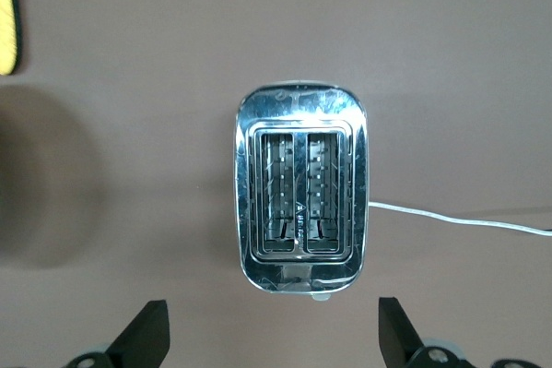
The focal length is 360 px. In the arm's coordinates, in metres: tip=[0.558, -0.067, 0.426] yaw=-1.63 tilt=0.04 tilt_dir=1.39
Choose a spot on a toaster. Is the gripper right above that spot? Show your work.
Toaster: pixel (301, 200)
Spot straight below the gripper: (295, 202)
Offset right in the image ≈ 0.008 m
Offset up in the image ≈ 0.002 m
Image right, in the arm's axes = (cos(yaw), sin(yaw)) = (cos(-1.63), sin(-1.63)) = (-0.059, -0.998)
Image up, in the arm's axes = (-sin(yaw), cos(yaw)) = (0.998, -0.059)
Move = offset right × image right + offset up × image up = 0.008 × (-0.059, -0.998) + 0.002 × (0.998, -0.059) = (0.002, -0.008) m
New position = tip + move = (0.558, -0.067) + (0.002, -0.008) = (0.560, -0.075) m
Length of the move = √(0.002² + (-0.008)²) = 0.008 m
Lined up (within 0.02 m)? 0.008 < 0.02, so yes
